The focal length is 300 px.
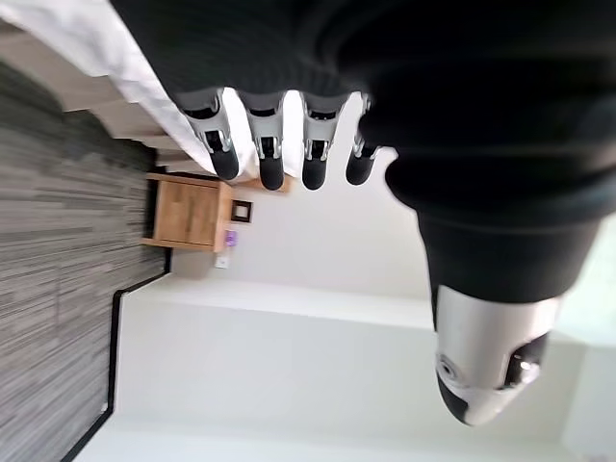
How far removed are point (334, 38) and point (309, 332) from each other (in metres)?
1.523

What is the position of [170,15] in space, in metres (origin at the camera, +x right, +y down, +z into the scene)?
(-0.034, -0.055, 0.071)

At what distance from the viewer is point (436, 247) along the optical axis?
0.305 feet

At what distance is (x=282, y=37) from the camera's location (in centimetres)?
7.1

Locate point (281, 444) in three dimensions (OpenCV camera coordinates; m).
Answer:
(-0.158, 0.963, 1.480)

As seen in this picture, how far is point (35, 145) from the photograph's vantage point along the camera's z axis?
924 millimetres

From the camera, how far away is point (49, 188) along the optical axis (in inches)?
39.54

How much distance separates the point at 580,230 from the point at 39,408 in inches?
61.92

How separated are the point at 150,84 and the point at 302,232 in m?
1.516

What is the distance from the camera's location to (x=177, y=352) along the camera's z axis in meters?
1.494

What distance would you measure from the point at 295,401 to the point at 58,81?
1.518 meters

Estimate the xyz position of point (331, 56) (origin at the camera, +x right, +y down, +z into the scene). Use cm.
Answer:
(0.4, -4.5, 7.1)

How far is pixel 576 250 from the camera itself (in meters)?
0.077

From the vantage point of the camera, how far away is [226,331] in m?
1.496

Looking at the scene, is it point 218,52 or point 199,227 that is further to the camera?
point 199,227

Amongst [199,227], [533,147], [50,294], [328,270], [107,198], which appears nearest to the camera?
[533,147]

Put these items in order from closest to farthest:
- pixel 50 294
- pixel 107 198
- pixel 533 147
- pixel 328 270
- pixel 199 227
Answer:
pixel 533 147
pixel 50 294
pixel 107 198
pixel 199 227
pixel 328 270

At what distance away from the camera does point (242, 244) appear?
201.8 centimetres

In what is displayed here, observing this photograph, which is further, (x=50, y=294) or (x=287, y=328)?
(x=287, y=328)

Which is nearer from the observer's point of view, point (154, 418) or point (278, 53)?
point (278, 53)

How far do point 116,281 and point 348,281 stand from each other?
1341mm

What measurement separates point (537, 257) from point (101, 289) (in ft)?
5.383

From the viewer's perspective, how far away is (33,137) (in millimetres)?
912
